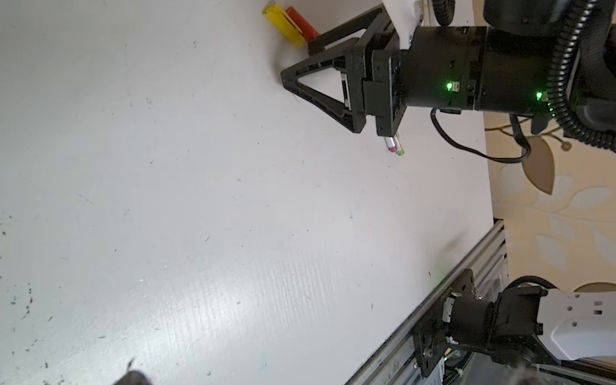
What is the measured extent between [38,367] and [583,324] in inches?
19.60

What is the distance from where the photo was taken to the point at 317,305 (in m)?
0.356

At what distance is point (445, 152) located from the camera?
559 millimetres

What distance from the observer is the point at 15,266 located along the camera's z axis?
200 mm

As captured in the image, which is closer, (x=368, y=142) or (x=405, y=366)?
(x=368, y=142)

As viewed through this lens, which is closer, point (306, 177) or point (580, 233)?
point (306, 177)

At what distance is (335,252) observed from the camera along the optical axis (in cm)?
37.4

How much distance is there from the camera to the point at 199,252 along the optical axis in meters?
0.271

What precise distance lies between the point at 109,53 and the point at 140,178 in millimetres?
73

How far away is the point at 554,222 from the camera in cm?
69.4

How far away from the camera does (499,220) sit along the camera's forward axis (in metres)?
0.754

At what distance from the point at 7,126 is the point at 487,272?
0.716 meters

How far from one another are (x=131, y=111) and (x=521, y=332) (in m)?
0.478

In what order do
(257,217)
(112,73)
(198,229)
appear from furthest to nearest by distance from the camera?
(257,217), (198,229), (112,73)

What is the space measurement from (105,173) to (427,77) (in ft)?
0.719

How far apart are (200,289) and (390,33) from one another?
221 mm

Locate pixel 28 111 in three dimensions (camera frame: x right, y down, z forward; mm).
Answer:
(-146, -40, 204)

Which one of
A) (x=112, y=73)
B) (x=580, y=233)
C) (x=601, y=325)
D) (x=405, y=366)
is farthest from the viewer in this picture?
(x=580, y=233)

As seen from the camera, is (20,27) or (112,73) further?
(112,73)

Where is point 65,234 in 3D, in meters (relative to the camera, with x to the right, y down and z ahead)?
(-0.134, 0.022, 0.216)

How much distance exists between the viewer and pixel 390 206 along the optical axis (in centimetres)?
44.9

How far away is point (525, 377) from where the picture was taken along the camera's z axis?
0.087 m

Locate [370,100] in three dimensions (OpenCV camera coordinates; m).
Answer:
(0.047, -0.064, 0.266)
